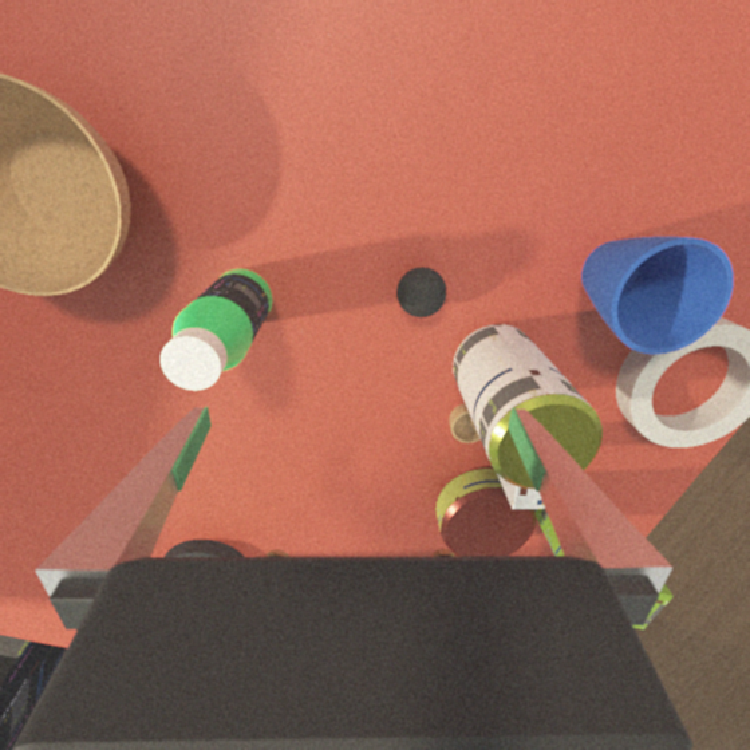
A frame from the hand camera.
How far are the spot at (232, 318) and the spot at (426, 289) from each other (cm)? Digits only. 13
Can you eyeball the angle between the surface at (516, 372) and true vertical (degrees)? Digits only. 0
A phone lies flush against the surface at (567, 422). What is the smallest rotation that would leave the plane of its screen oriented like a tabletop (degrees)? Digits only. 0
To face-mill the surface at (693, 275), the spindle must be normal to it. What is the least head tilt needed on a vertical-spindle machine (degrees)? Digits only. 80
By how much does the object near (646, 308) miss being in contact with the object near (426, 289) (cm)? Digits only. 10
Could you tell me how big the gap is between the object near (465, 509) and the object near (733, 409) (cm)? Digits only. 11
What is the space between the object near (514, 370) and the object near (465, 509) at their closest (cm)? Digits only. 7
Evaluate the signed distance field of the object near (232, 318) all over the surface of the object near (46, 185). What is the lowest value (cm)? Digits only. 5
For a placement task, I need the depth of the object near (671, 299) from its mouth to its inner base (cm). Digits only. 7
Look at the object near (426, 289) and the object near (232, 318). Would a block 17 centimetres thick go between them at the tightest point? no
